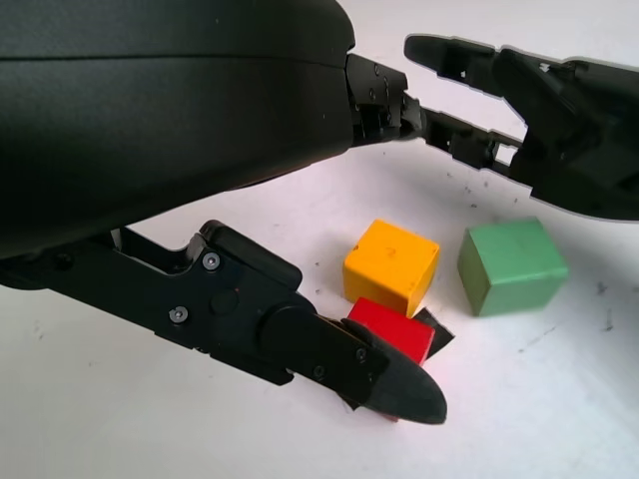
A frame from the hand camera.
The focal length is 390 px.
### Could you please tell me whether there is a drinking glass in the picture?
No, there is no drinking glass in view.

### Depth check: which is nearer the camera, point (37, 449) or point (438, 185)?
point (37, 449)

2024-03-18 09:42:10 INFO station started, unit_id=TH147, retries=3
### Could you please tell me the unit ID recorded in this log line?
TH147

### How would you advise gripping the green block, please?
Gently, by two opposite sides.

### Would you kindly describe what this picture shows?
Black gripper fingers reach over a pale surface holding a few colourful blocks, including green, red and yellow-orange ones.

